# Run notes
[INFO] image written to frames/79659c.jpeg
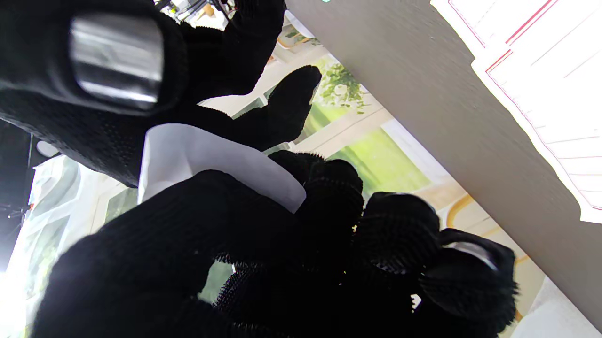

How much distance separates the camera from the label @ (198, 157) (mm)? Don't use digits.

ninety-six millimetres

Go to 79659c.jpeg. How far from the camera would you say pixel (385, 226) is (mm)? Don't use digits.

seventy-nine millimetres

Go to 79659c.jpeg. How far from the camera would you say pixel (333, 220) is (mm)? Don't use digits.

ninety-four millimetres

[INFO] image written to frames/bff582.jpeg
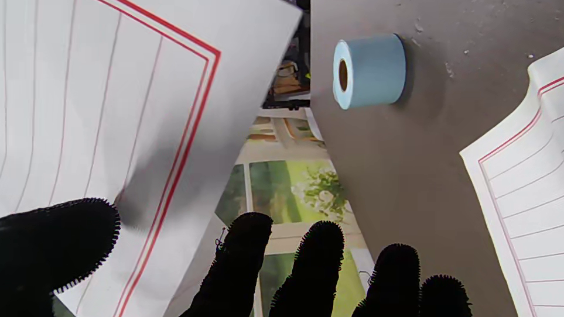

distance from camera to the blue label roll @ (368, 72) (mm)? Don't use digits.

three hundred eighty-three millimetres

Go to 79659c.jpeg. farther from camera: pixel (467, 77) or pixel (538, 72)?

pixel (467, 77)

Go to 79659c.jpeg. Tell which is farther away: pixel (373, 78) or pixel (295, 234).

pixel (373, 78)

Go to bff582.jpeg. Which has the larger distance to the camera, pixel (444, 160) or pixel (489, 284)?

pixel (444, 160)

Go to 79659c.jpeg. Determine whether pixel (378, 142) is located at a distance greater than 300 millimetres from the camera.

yes

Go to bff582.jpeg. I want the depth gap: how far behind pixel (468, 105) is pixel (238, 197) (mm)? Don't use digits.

four hundred nineteen millimetres

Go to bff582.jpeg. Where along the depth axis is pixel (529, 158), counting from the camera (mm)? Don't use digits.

two hundred twenty-two millimetres

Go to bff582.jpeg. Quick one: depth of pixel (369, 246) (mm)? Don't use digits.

five hundred sixty-seven millimetres

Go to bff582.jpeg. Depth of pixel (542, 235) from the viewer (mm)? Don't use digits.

two hundred seventeen millimetres

